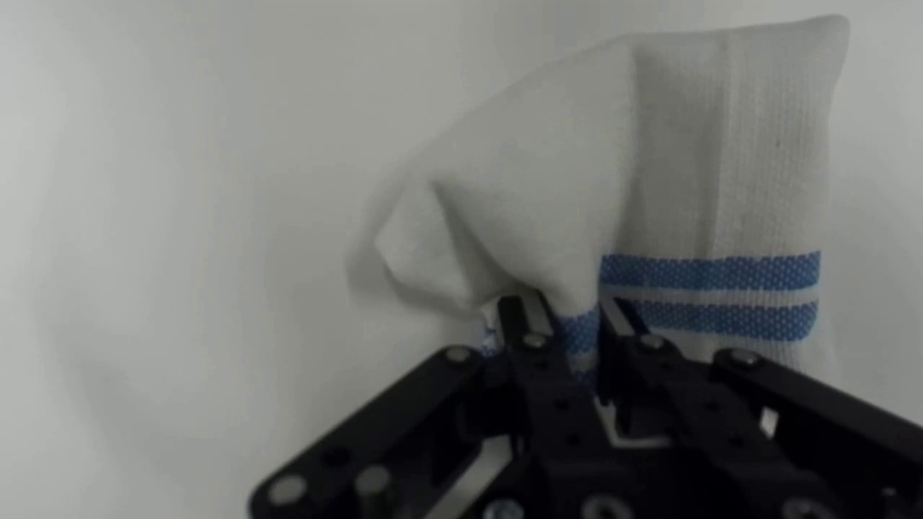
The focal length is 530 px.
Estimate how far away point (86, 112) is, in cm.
17.7
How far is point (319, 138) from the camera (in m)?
0.176
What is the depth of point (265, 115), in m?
0.176
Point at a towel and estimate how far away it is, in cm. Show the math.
Pixel: (626, 179)
Edge pixels: (394, 206), (826, 194)
Apparent size = √((826 - 394)² + (206 - 194)²) = 432 px
True size ≈ 11.8 cm
Depth = focal length · true size / apparent size = 530 · 11.8 / 432 = 14.5 cm
